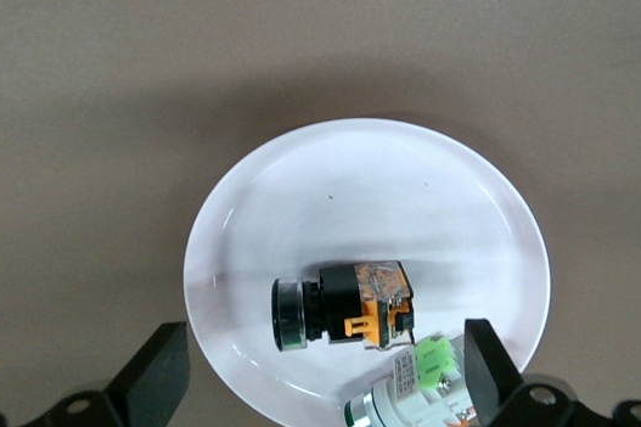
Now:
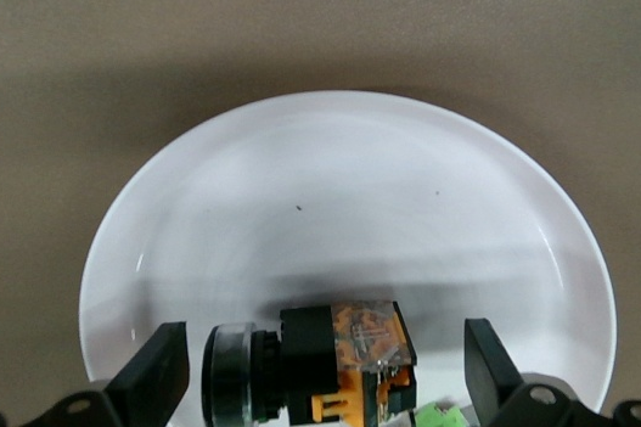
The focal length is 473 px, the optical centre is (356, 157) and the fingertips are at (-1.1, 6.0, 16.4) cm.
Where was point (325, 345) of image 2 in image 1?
[352, 287]
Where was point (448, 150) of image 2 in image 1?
[433, 154]
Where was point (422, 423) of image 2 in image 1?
[421, 349]
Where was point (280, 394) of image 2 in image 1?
[323, 320]
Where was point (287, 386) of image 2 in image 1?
[328, 311]
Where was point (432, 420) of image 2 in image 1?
[428, 347]
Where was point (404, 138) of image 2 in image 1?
[402, 147]
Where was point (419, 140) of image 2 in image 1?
[413, 149]
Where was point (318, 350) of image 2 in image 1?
[347, 290]
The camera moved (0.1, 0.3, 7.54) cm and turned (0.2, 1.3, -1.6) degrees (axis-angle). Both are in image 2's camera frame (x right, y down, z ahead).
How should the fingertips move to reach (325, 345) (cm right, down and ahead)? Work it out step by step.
Same point in image 1: (352, 287)
Lens distortion: small
Without the rotation = (352, 287) rotated by (-0.2, -1.3, 1.6) degrees = (338, 289)
Shift in y = 289 − 345 = -56 px
Pixels from centre = 289 − 157 = 132 px
Depth = (focal length × move down − pixels from centre × move ahead) ÷ shift = (473 × 0.3 − 132 × 7.54) ÷ (-56) = (141.9 − 995.28) ÷ (-56) = -853.38 ÷ (-56) = 15.2 cm
Right of the camera = (x − centre x) × depth ÷ focal length = (325 − 356) × 15.2 ÷ 473 = -1.0 cm
Down from the camera = (y − centre y) × depth ÷ focal length = (345 − 157) × 15.2 ÷ 473 = 6.0 cm
Offset = (right, down, depth) − fingertips = (-1.0, 6.0, 15.2) − (-1.1, 6.0, 16.4) = (0.1, 0.0, -1.2) cm
Is that point where the fingertips would close? yes
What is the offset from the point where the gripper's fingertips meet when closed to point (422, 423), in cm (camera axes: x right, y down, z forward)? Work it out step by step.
Same point in image 1: (421, 349)
Lens distortion: small
Without the rotation = (421, 349) rotated by (-0.2, -1.3, 1.6) degrees = (405, 352)
Shift in y = 352 − 423 = -71 px
Pixels from centre = 352 − 157 = 195 px
Depth = (focal length × move down − pixels from centre × move ahead) ÷ shift = (473 × 0.3 − 195 × 7.54) ÷ (-71) = (141.9 − 1470.3) ÷ (-71) = -1328.4 ÷ (-71) = 18.7 cm
Right of the camera ≈ 2.6 cm
Down from the camera ≈ 10.7 cm
Offset = (right, down, depth) − fingertips = (2.6, 10.7, 18.7) − (-1.1, 6.0, 16.4) = (3.7, 4.7, 2.3) cm
Is that point where the fingertips would close? no
